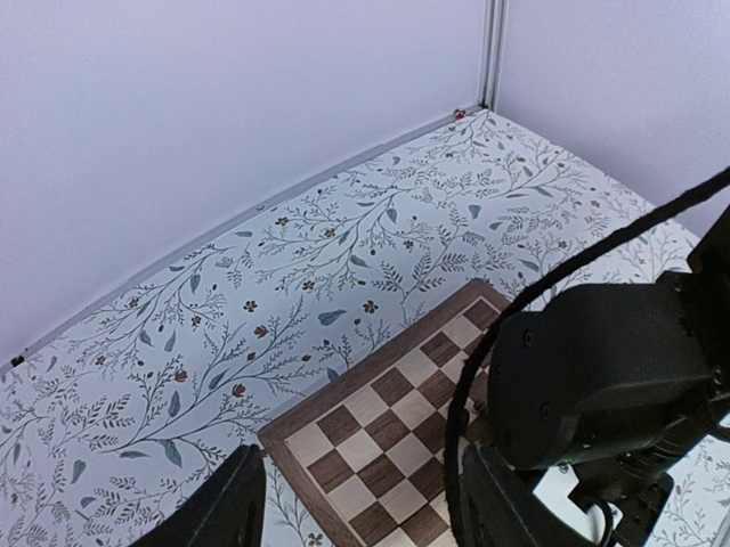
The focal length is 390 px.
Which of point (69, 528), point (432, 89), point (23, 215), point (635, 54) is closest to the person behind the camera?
point (69, 528)

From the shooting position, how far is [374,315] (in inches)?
16.98

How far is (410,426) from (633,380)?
0.860ft

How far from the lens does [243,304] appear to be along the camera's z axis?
45.0cm

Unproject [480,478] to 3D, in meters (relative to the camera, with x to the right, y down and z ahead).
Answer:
(0.028, 0.050, 0.081)

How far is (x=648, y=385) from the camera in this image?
3.40 inches

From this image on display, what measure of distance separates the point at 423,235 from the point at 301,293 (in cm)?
17.6

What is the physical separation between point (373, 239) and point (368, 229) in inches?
0.79

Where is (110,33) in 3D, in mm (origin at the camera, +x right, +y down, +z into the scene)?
(-276, -257, 311)

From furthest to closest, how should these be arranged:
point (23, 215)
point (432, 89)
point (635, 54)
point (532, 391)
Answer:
point (432, 89)
point (635, 54)
point (23, 215)
point (532, 391)

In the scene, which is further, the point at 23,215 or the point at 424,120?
the point at 424,120

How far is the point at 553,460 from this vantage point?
0.10m

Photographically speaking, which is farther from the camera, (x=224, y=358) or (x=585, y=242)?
(x=585, y=242)

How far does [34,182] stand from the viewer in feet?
1.13

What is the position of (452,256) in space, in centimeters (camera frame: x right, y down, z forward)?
(11.3, -1.4, 47.9)

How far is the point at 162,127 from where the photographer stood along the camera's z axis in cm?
42.3

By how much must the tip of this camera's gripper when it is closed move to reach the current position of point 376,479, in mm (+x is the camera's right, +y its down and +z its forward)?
(12, 125, 199)

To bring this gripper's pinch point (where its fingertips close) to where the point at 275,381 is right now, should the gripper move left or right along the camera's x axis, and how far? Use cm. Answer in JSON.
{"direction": "left", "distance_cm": 9.0}

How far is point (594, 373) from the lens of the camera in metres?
0.09

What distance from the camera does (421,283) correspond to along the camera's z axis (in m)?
0.46

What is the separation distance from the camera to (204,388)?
381mm

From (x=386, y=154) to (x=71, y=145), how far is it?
477 mm

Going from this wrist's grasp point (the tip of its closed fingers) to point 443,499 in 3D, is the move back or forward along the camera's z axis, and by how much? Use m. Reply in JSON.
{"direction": "forward", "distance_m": 0.183}

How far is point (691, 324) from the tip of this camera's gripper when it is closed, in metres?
0.12

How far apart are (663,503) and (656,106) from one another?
2.022 feet

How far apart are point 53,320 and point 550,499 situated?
627 mm

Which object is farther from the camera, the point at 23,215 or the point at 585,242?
the point at 585,242
